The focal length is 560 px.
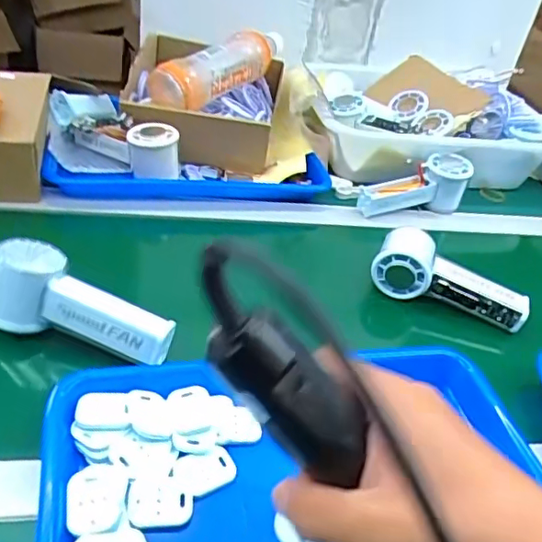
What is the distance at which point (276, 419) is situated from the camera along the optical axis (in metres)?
0.23

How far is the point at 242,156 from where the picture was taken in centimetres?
70.8

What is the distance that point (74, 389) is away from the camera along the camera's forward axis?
383 millimetres

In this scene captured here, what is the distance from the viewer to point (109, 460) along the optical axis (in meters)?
0.36

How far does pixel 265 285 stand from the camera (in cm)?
75.8

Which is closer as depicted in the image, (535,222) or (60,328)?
(60,328)

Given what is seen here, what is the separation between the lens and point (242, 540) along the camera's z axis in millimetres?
345

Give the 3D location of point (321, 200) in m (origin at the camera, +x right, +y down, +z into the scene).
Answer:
(0.063, -0.087, 0.697)

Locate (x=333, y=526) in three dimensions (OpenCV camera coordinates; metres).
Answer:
(0.026, 0.105, 0.231)

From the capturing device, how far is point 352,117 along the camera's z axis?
0.75 metres

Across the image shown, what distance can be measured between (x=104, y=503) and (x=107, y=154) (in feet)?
1.52

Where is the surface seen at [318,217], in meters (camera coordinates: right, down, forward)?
(0.057, -0.064, 0.677)

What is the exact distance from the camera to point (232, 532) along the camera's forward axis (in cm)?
34.7

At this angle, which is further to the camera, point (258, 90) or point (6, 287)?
point (258, 90)

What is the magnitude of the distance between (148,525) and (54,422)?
0.295 ft

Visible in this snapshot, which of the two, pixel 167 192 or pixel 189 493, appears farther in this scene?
pixel 167 192

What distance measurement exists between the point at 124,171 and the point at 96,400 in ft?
1.16

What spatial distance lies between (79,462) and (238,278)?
0.41 metres

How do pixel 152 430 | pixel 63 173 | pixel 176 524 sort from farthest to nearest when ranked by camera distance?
pixel 63 173 → pixel 152 430 → pixel 176 524

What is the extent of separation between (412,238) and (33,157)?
39.6 cm

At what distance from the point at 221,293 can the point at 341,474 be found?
539 mm

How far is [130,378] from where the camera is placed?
0.40 metres

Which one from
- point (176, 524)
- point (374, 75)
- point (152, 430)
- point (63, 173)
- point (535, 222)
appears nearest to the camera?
point (176, 524)
